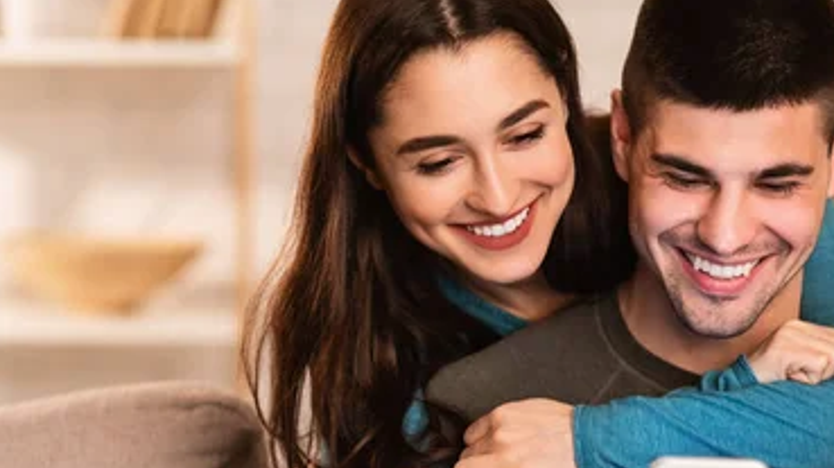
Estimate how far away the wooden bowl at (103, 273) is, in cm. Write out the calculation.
Edge pixels: (5, 245), (199, 255)
Physical size ≈ 37.1 cm
Size in the image = √((199 − 5)² + (255 − 245)²) = 194 px
Focal length ≈ 1700 px
Depth = focal length × physical size / size in the image = 1700 × 37.1 / 194 = 325.1 cm
